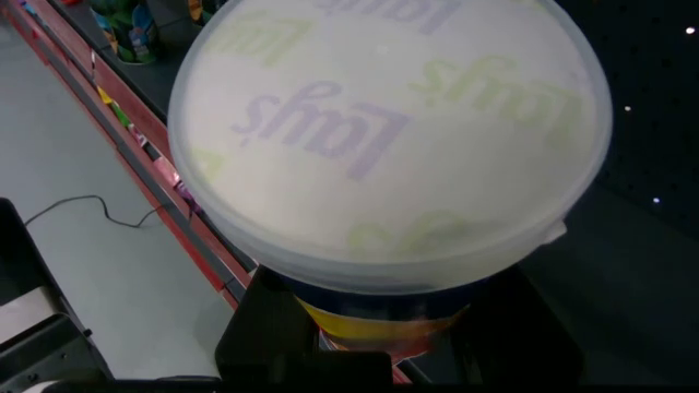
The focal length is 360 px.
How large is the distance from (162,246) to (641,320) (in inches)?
54.62

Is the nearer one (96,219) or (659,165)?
(659,165)

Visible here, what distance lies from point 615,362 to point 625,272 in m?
0.085

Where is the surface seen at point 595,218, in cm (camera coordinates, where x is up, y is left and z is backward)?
(-2.2, -24.0, -34.4)

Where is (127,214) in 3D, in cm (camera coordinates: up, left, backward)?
(-7.1, 86.4, -140.4)

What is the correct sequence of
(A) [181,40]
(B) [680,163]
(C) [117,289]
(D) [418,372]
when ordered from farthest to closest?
(C) [117,289], (A) [181,40], (B) [680,163], (D) [418,372]

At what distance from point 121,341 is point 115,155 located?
78.8 cm

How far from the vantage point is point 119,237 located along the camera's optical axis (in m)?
1.354

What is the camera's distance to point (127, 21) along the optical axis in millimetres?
449

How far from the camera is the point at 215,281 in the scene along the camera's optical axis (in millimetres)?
1175

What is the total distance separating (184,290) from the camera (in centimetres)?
122.6

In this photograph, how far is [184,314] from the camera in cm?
118.4

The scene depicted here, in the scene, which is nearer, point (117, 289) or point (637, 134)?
point (637, 134)

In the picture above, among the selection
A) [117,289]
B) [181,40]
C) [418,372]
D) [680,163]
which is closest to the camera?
[418,372]

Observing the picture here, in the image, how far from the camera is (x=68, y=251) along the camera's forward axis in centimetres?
133.6

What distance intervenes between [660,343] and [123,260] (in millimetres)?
1479

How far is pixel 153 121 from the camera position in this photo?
43.9 cm

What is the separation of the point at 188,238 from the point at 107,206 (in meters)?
0.469

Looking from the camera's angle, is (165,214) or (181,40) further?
(165,214)

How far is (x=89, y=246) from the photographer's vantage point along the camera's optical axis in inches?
52.85

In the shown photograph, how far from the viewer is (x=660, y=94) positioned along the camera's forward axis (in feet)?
0.984

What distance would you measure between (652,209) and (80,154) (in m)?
1.923

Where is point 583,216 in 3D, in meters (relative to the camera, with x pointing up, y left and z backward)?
(-0.020, -0.228, -0.345)
